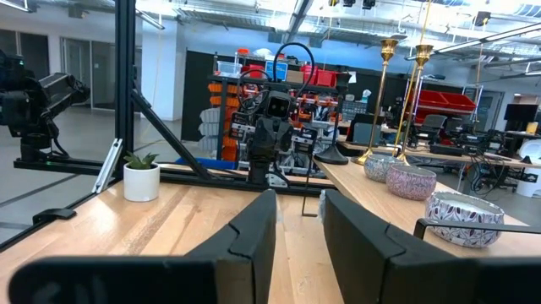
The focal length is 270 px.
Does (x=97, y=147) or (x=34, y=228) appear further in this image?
(x=97, y=147)

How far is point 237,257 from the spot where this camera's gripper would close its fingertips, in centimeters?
5.6

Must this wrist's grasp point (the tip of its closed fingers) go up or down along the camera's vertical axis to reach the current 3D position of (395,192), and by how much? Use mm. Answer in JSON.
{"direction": "down", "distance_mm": 35}

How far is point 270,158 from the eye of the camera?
0.749m

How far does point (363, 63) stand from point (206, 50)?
279.7 centimetres

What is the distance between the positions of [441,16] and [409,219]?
513.5 cm

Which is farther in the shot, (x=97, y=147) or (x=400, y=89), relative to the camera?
(x=400, y=89)

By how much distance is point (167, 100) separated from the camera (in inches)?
199.77

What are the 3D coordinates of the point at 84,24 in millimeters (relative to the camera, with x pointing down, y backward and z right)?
(-2101, -4410, -3031)

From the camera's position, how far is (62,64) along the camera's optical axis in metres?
4.469

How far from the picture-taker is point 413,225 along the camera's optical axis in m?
0.280

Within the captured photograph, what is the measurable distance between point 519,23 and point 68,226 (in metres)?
5.730

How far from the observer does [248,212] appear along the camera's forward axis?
3.26 inches

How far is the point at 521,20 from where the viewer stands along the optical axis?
3934mm

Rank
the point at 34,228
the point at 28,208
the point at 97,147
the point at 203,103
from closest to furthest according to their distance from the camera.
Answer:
the point at 34,228
the point at 28,208
the point at 97,147
the point at 203,103

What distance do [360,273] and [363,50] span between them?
5.153 m

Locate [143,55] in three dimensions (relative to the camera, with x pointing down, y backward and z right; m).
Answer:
(-1.816, -5.004, -2.355)

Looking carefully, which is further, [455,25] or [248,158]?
[455,25]

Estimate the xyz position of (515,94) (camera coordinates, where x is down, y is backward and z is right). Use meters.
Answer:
(-1.015, -4.586, 4.108)

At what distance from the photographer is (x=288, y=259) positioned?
45.6 centimetres

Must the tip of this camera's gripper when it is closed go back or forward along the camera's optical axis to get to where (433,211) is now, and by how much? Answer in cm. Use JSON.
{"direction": "forward", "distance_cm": 14.6}

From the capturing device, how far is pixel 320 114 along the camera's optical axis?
231.4 centimetres

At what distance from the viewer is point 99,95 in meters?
4.596

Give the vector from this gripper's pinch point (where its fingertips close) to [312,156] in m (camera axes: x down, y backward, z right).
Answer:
(-0.013, -0.478, 0.076)

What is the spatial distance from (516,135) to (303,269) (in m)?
4.322

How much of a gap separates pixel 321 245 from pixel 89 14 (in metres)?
5.500

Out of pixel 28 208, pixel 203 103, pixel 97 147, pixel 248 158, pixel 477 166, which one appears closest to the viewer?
pixel 248 158
